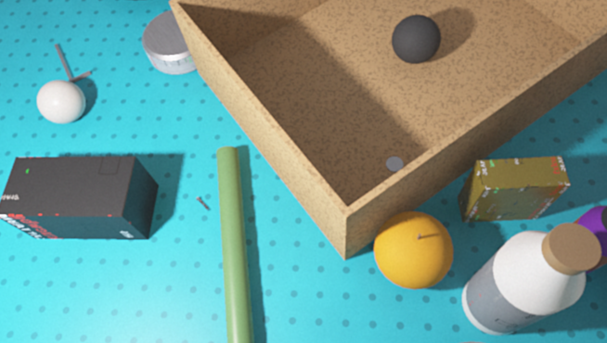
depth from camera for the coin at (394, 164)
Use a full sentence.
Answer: From the lens, the coin at (394, 164) is about 0.515 m away.
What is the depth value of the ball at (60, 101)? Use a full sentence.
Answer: The depth at the ball at (60, 101) is 0.536 m.
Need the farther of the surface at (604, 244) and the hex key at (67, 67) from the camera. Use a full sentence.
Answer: Between the surface at (604, 244) and the hex key at (67, 67), the one lying at greater depth is the hex key at (67, 67).
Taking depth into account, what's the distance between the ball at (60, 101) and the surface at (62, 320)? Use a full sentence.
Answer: Between the ball at (60, 101) and the surface at (62, 320), the distance is 0.239 m.
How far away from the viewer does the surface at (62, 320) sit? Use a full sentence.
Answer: From the lens, the surface at (62, 320) is about 0.470 m away.
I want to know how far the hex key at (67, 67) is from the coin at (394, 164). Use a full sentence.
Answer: The estimated distance from the coin at (394, 164) to the hex key at (67, 67) is 0.436 m.
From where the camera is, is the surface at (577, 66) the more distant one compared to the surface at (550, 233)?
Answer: yep
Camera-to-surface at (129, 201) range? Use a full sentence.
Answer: The surface at (129, 201) lies at roughly 0.454 m from the camera.
